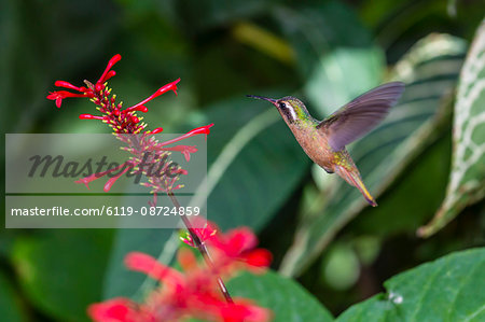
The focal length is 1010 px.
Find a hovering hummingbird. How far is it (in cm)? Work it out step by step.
Location: (338, 129)
Edges: (296, 139), (400, 96)
Size in pixels = √((400 − 296)² + (139 − 96)²) = 113 px
Physical size ≈ 6.1 cm
Depth = focal length × physical size ÷ size in pixels = 1010 × 6.1 ÷ 113 = 54.5 cm
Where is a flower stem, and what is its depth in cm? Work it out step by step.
Location: (201, 248)
Edges: (169, 192), (232, 302)
Size in pixels = √((232 − 169)² + (302 − 192)²) = 127 px
Physical size ≈ 5.7 cm
Depth = focal length × physical size ÷ size in pixels = 1010 × 5.7 ÷ 127 = 45.3 cm
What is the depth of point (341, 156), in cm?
57.6
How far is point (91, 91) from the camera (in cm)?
46.3
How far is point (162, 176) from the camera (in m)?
0.462
